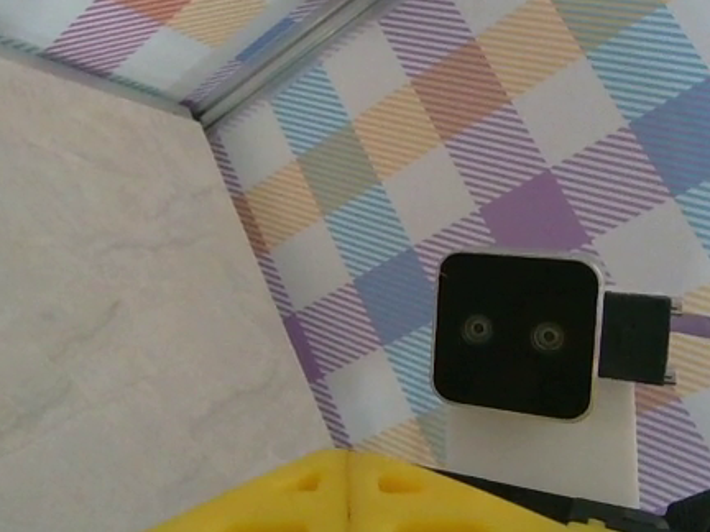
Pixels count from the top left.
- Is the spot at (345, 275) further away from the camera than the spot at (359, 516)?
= Yes
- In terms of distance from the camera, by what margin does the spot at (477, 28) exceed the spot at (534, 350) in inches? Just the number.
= 22.1
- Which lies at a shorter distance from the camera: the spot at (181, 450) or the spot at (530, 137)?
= spot at (181, 450)
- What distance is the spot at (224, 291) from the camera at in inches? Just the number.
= 27.0
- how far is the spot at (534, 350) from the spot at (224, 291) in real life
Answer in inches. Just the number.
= 21.6
